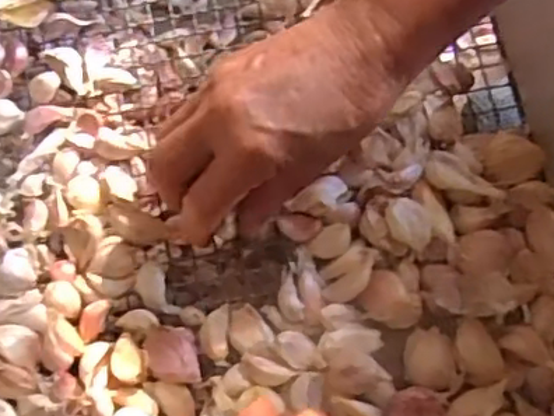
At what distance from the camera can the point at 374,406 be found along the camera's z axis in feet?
1.331

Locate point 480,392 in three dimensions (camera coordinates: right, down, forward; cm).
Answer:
(10.0, 9.2, 41.3)

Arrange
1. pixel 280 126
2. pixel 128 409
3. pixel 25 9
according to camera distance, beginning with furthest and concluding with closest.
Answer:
pixel 25 9 → pixel 128 409 → pixel 280 126

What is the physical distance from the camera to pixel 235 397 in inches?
15.94

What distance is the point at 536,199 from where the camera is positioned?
0.443m

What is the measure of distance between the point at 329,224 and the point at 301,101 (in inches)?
3.49

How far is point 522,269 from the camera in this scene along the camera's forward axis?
0.431 m

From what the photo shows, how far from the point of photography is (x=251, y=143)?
358mm

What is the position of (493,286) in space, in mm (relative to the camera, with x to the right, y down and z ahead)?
(110, 40, 427)

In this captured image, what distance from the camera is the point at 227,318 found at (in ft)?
1.374

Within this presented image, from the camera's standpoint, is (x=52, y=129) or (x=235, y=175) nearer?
(x=235, y=175)

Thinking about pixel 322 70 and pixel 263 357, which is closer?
pixel 322 70

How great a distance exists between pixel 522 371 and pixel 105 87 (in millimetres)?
270

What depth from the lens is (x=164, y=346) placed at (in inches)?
16.17

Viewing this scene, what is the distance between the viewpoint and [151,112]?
1.653ft

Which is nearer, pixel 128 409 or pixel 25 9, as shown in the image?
pixel 128 409

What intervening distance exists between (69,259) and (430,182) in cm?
20.0

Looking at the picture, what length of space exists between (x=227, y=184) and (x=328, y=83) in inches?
2.58

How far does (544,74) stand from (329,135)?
5.72 inches

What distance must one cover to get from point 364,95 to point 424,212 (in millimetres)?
84

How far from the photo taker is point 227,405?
0.398 metres

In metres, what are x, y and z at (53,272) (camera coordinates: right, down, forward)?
(-0.122, 0.036, 0.426)

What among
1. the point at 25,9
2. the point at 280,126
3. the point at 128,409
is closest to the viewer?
the point at 280,126
